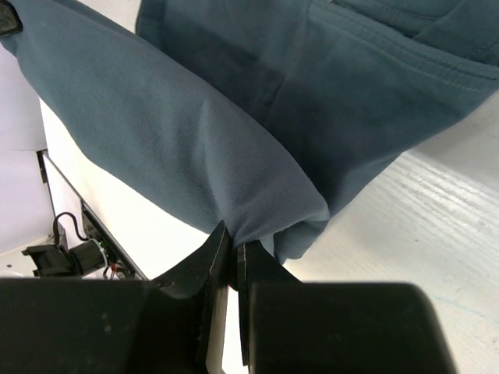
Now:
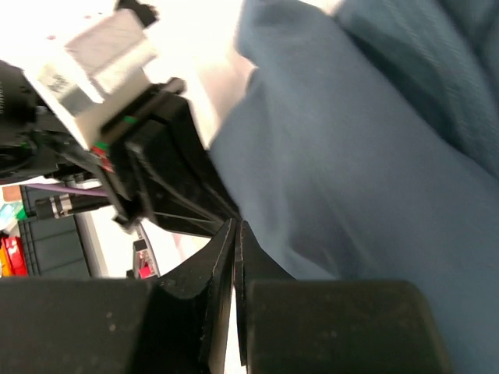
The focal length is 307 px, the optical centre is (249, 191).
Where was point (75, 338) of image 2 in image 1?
on the gripper
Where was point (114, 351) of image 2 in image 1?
on the gripper
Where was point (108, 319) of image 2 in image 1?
on the gripper
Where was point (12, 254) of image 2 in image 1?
out of view
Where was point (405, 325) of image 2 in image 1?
on the gripper
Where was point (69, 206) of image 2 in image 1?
hidden
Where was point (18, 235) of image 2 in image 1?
out of view
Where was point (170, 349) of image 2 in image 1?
on the gripper
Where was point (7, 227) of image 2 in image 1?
out of view
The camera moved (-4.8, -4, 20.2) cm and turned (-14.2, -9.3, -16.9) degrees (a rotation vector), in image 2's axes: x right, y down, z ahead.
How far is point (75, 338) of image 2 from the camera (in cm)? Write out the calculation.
In image 1: it moves with the camera, so can't triangulate
Depth by eye: about 2.9 cm
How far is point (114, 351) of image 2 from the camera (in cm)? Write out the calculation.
In image 1: it moves with the camera, so can't triangulate
Depth by eye: about 2.9 cm
